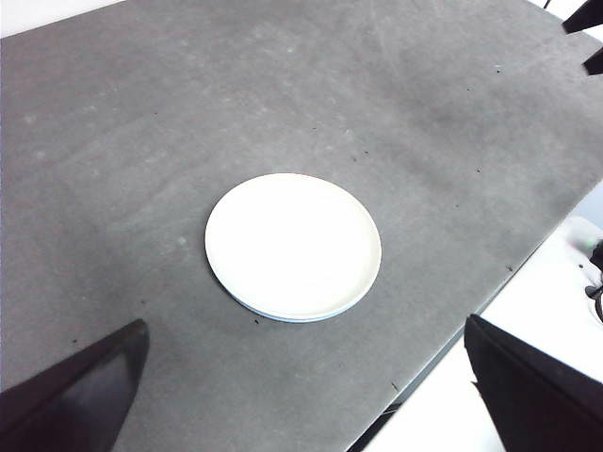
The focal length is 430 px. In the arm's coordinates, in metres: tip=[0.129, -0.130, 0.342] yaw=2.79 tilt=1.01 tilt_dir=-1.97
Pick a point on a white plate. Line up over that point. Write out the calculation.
White plate: pixel (294, 244)
Going straight down, the gripper lands: below the picture
Offset right in the picture ≈ 0.004 m
Offset up in the picture ≈ 0.243 m
Picture right, in the arm's axes = (cos(yaw), sin(yaw)) = (cos(2.79), sin(2.79)) = (-0.939, 0.344)
Picture up, in the arm's axes = (-sin(yaw), cos(yaw)) = (-0.344, -0.939)
Move = offset right · picture right + offset up · picture up = 0.004 · (-0.939, 0.344) + 0.243 · (-0.344, -0.939) = (-0.087, -0.227) m
New position = tip + move = (0.129, -0.130) + (-0.087, -0.227) = (0.042, -0.357) m
Length of the move = √((-0.087)² + (-0.227)²) = 0.243 m
Lined up before the move (within 0.02 m)? 0.243 ≥ 0.02, so no
